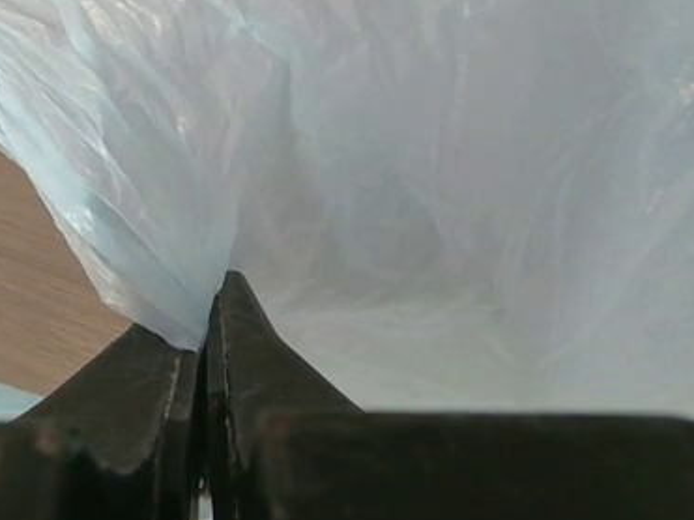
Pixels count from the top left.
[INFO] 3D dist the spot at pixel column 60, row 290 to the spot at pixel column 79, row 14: 34.8 cm
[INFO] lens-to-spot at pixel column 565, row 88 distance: 27.2 cm
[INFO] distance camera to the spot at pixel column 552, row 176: 27.8 cm
